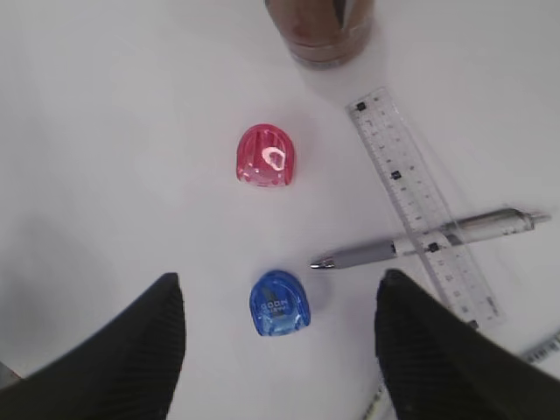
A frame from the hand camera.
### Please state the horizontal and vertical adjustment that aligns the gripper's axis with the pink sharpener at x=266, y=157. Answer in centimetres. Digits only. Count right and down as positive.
(-0.4, 2.0)

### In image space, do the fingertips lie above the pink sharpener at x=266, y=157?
no

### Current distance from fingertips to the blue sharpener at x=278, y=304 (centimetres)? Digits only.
16.5

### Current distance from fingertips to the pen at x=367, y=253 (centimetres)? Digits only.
16.7

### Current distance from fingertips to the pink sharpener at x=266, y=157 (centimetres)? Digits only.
16.5

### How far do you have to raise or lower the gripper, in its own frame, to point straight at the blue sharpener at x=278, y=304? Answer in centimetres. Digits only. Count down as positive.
10.8

